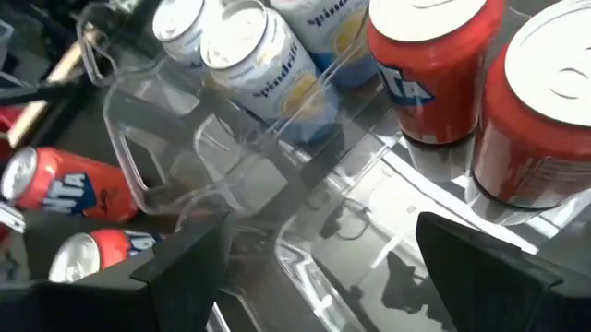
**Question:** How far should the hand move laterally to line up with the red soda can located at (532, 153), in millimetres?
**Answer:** 85mm right.

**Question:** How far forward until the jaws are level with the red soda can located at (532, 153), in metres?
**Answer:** 0.018m.

